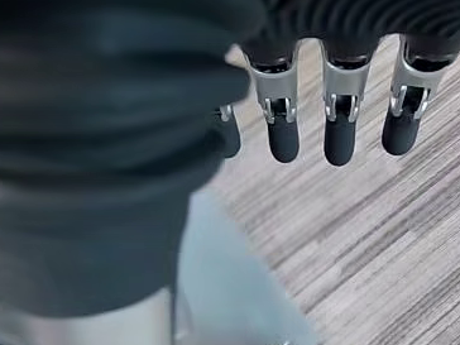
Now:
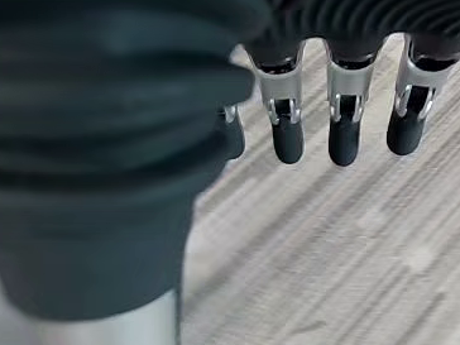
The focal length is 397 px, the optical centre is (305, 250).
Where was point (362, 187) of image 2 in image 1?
out of view
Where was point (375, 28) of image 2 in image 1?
on the gripper
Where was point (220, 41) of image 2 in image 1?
on the gripper
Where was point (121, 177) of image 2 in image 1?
on the gripper
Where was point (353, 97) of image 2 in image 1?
on the gripper
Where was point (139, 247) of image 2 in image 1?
on the gripper
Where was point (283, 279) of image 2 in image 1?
out of view
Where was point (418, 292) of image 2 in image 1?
out of view
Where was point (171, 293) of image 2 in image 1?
on the gripper
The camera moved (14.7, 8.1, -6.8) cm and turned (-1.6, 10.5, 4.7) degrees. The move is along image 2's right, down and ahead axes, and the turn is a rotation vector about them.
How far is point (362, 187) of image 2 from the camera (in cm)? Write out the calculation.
Match in image 1: out of view, so can't triangulate
Estimated depth ≈ 69.5 cm
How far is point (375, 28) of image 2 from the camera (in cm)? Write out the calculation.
Match in image 1: it moves with the camera, so can't triangulate
Estimated depth ≈ 8.8 cm
